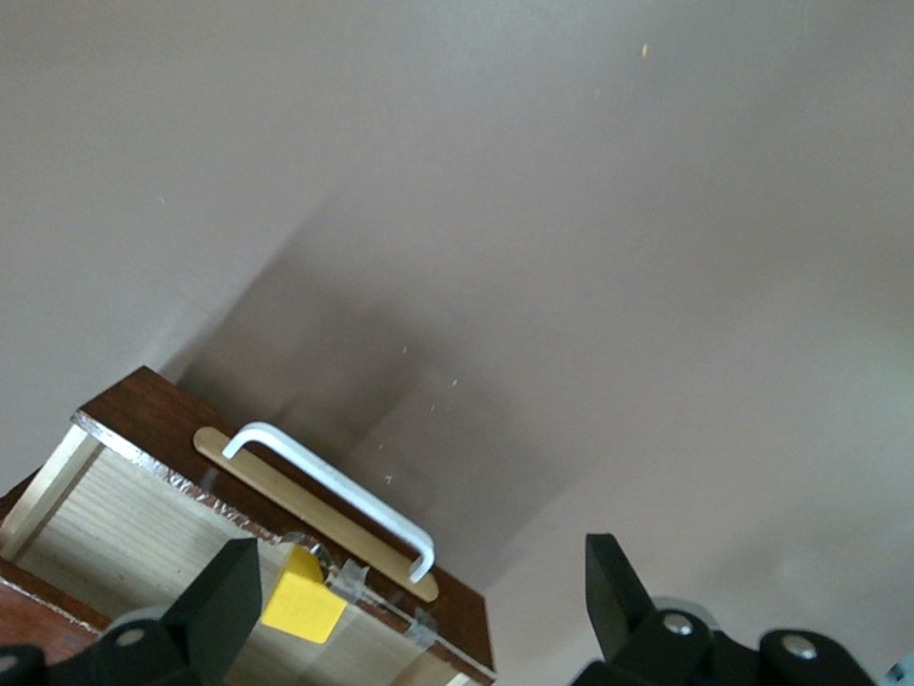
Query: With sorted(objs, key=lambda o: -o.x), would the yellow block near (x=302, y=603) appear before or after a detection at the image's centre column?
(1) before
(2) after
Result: 2
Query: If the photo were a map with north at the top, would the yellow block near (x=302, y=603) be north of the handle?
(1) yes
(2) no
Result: 2
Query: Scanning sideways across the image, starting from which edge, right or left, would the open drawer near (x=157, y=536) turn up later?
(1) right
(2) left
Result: 1
